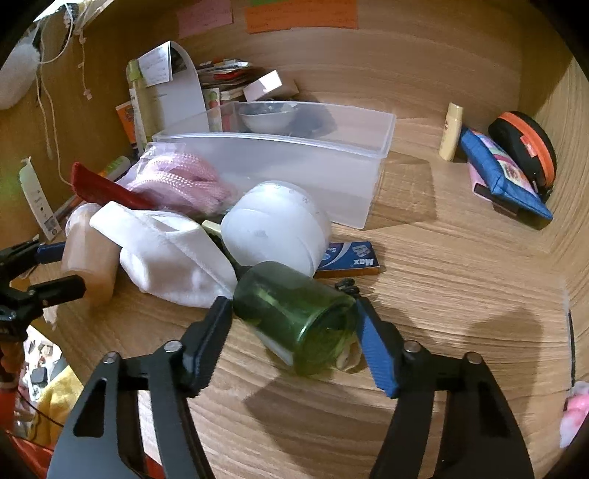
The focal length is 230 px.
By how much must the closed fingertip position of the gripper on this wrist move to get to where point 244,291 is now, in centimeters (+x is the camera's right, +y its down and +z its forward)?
(-2.4, -1.4, -2.0)

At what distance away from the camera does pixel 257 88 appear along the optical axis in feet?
1.022

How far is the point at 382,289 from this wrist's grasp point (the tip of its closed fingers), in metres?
0.065

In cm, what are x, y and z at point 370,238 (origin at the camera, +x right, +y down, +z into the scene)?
(6.7, -0.5, 18.3)

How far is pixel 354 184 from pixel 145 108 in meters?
0.413

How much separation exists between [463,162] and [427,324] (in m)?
0.351

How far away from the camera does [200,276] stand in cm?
12.0

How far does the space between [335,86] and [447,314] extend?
1.279ft

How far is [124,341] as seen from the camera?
0.122 m

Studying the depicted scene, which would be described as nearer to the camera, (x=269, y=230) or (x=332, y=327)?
(x=332, y=327)

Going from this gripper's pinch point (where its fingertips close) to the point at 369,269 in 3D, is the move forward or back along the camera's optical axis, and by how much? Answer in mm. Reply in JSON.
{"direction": "forward", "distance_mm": 26}

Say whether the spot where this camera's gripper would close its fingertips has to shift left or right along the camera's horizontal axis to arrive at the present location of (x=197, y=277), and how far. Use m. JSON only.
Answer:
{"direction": "left", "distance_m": 0.054}

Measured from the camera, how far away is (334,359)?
0.329 ft

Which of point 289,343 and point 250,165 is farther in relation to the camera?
point 250,165

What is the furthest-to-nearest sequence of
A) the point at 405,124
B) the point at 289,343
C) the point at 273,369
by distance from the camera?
the point at 405,124 → the point at 273,369 → the point at 289,343

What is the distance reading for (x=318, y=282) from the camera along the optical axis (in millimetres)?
105

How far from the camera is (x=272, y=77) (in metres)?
0.294

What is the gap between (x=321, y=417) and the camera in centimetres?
9.3

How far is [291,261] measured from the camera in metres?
0.126

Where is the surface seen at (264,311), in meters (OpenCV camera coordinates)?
(-0.012, 0.030, 0.098)

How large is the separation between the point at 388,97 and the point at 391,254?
31.3cm

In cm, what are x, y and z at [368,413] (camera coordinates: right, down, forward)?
(4.1, 8.9, 9.1)

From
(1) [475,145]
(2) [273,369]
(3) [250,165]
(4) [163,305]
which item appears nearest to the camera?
(2) [273,369]

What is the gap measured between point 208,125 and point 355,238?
0.259m

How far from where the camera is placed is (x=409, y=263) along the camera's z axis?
0.162 metres

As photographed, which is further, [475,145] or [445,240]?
[475,145]

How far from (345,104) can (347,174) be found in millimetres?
298
